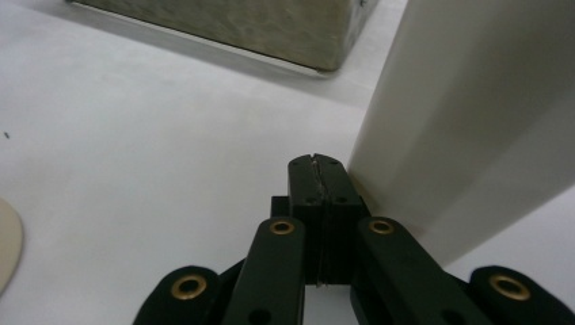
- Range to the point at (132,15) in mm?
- 233 mm
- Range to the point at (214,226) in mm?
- 141 mm
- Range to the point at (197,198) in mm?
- 149 mm
